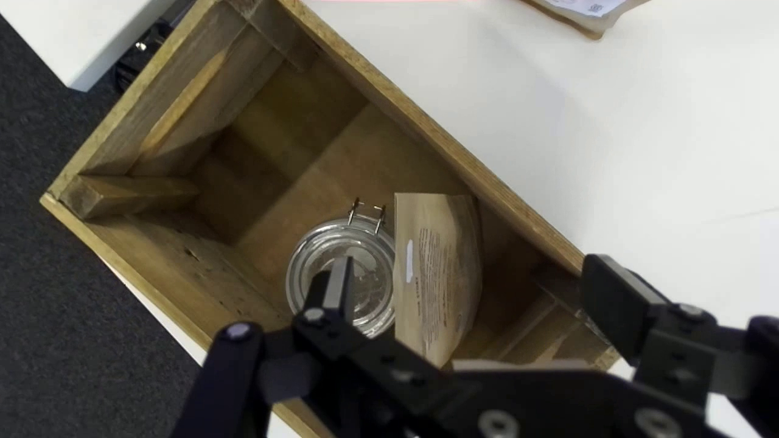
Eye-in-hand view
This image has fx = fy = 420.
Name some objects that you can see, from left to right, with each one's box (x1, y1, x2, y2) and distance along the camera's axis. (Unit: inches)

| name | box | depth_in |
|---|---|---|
| wooden crate | [41, 0, 616, 369] | 16.1 |
| brown paper bag | [393, 193, 482, 367] | 11.2 |

